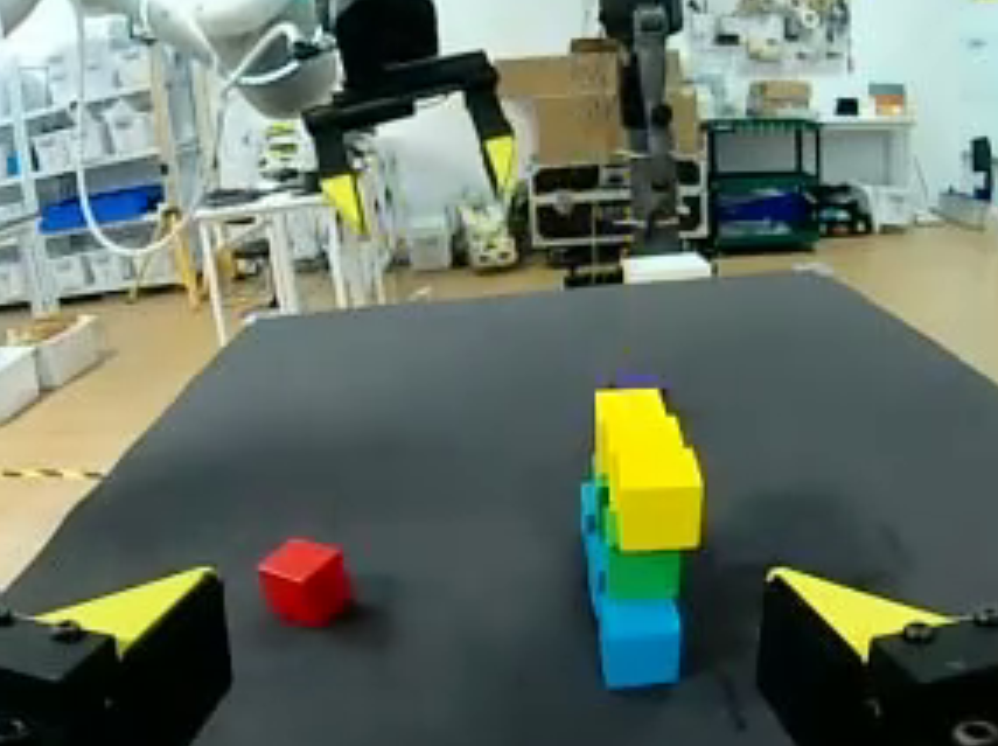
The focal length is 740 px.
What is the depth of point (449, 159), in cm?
430.8
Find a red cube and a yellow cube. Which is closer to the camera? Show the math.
Red cube: pixel (306, 576), depth: about 31.8 cm
Yellow cube: pixel (656, 495), depth: about 26.2 cm
Comparison: 26.2 < 31.8
Answer: yellow cube
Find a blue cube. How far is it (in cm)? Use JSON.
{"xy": [642, 635], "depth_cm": 26.6}
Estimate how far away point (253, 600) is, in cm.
34.2
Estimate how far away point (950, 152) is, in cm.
446.8
